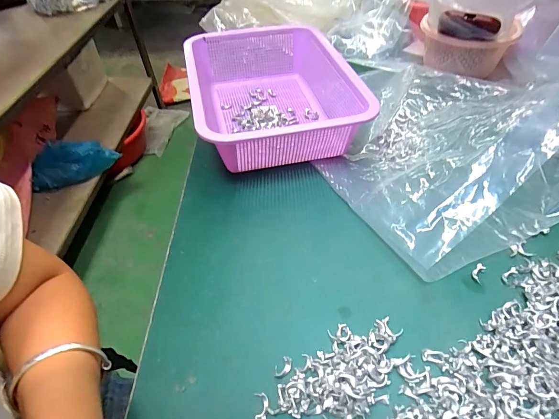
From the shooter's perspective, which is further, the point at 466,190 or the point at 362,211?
the point at 362,211

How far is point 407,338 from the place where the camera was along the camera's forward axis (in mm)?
308

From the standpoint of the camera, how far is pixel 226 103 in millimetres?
552

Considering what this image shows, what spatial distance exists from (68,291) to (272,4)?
23.62 inches

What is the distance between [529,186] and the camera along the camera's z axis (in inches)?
16.76

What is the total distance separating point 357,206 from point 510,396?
21.7 cm

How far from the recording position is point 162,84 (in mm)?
1911

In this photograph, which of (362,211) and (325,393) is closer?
(325,393)

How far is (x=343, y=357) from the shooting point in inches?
11.48

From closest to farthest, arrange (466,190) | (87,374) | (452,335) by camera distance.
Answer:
(87,374) → (452,335) → (466,190)

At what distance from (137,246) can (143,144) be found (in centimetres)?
54.7

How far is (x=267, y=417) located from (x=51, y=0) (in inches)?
61.02

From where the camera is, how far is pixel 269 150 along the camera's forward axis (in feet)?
1.373

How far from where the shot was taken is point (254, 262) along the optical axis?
367mm

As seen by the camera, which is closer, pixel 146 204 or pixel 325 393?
pixel 325 393

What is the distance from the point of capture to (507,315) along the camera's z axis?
31.9cm

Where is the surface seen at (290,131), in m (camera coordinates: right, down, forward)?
(0.012, -0.086, 0.387)

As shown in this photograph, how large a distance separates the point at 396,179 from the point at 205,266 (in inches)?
9.34

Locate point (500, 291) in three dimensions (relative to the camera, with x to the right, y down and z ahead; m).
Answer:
(0.212, 0.079, 0.341)

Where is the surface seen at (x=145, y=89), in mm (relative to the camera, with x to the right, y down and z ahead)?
(-614, -550, 1594)

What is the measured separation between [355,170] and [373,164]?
2.5 centimetres

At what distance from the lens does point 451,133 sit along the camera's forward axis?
40.8cm

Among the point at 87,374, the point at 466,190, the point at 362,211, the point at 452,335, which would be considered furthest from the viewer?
the point at 362,211
